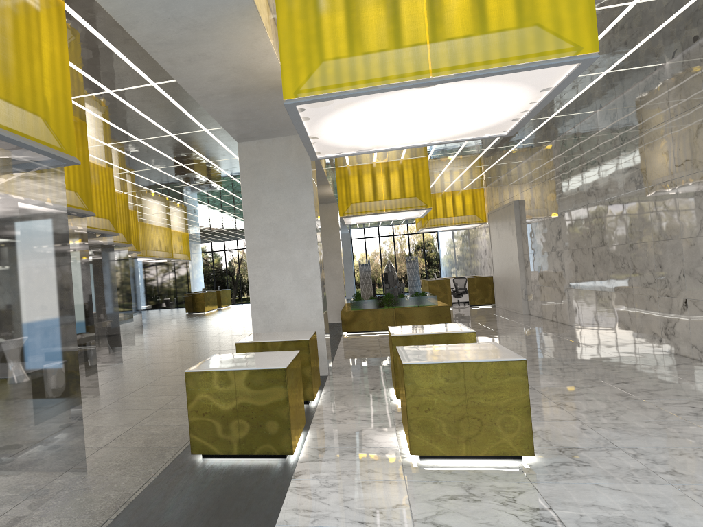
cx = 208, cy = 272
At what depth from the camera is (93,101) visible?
37.2 feet

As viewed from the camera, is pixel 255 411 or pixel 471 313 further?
pixel 471 313

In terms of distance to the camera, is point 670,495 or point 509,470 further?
point 509,470

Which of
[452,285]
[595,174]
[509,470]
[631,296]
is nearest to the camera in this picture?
[509,470]

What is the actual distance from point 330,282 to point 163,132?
14486 millimetres

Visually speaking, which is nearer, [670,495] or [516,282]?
[670,495]

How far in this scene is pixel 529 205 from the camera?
21902mm

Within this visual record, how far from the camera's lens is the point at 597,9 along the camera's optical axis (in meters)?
8.84

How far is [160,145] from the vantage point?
15.4m

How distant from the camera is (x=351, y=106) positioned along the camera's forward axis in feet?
22.3

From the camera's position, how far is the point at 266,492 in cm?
614

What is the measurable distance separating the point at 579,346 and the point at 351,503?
37.9 ft

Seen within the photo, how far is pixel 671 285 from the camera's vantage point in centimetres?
1221

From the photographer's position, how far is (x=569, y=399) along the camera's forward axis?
30.0ft

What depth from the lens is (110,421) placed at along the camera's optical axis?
9973mm

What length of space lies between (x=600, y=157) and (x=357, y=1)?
40.7ft

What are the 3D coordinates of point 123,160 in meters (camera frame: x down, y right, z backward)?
(-3.21, -2.44, -16.84)

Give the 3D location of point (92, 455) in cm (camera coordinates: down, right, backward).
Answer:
(250, -160, -797)

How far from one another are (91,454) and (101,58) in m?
6.02

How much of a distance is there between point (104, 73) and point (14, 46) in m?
3.80

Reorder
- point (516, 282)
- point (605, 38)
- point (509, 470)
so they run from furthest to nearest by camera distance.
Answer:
point (516, 282), point (605, 38), point (509, 470)

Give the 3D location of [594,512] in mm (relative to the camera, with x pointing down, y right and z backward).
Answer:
(2082, 3324, -5070)

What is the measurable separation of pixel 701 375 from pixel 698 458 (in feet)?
16.7
